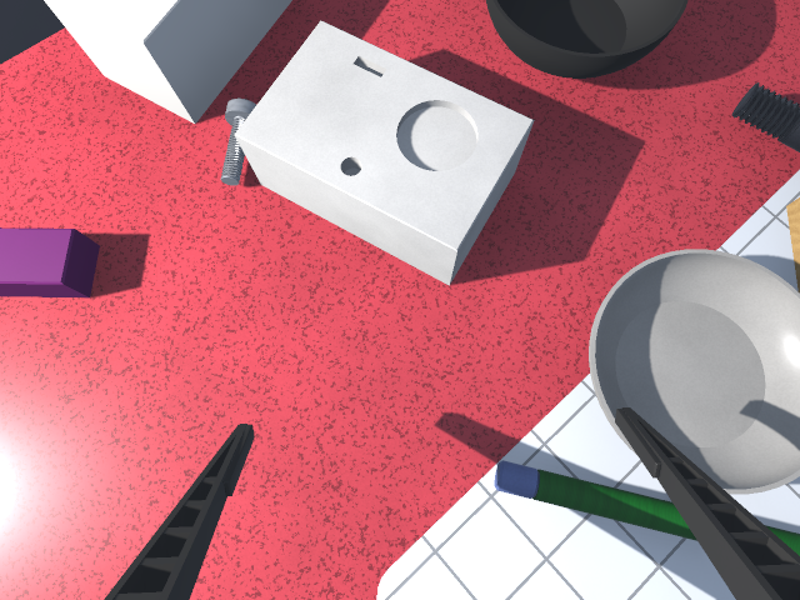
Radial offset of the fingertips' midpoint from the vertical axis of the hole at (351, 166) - 9.6 cm
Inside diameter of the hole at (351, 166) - 0.8 cm
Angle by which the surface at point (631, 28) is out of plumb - 50 degrees
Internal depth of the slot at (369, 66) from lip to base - 0.4 cm
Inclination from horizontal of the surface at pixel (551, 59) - 82 degrees
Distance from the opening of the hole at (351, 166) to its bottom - 0.8 cm
